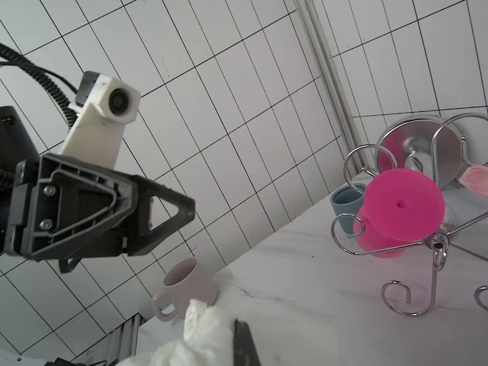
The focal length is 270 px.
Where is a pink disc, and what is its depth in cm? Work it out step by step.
Pixel: (403, 206)
Edges: (393, 239), (415, 171)
Span in pixels = √((415 - 393)² + (239 - 171)²) = 71 px
Real span ≈ 7.4 cm
Depth = focal length · real span / span in pixels = 270 · 7.4 / 71 = 28.1 cm
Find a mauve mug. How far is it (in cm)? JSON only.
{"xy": [187, 282], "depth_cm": 56.4}
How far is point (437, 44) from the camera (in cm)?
47.3
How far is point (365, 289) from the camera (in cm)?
44.1
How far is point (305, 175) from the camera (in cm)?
78.2
